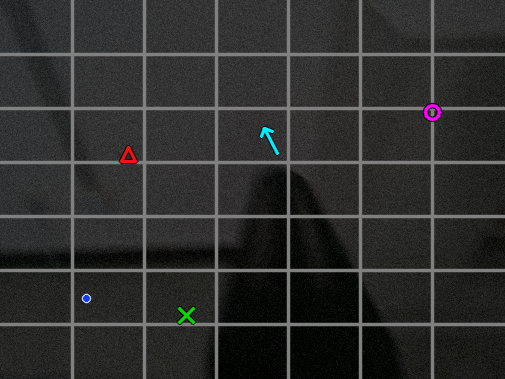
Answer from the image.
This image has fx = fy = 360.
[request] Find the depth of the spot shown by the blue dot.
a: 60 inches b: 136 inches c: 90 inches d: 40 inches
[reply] d
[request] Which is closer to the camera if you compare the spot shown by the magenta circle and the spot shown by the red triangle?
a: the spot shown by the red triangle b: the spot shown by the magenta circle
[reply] b
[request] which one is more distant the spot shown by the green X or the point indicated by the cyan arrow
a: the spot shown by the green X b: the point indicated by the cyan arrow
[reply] a
